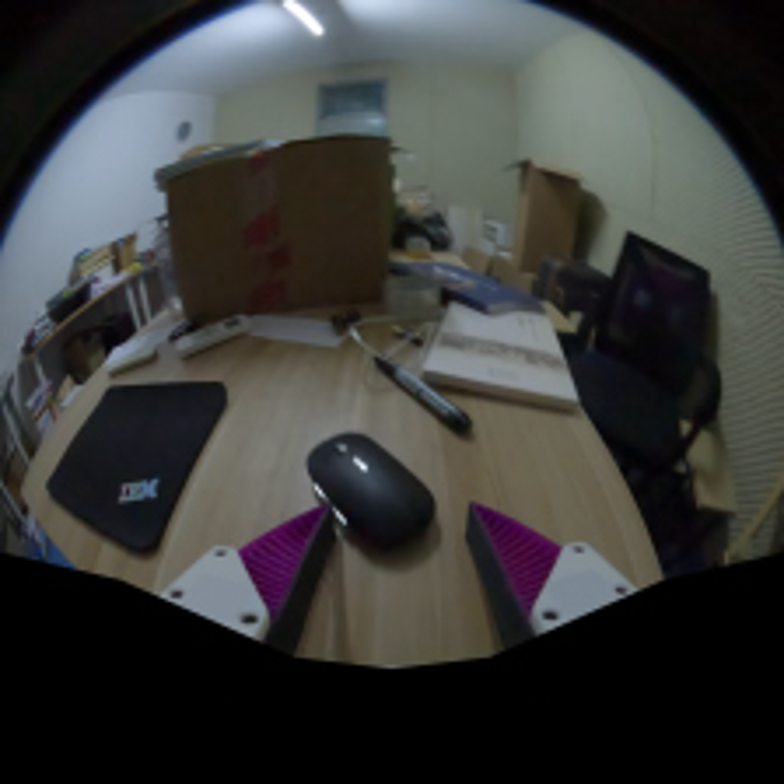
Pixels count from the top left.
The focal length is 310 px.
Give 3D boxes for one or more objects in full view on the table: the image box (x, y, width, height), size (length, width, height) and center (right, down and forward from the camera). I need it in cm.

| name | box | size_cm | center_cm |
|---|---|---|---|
| black computer mouse | [308, 434, 126, 116] | [8.9, 5.0, 3.2] | [-1.6, 6.8, 19.7] |

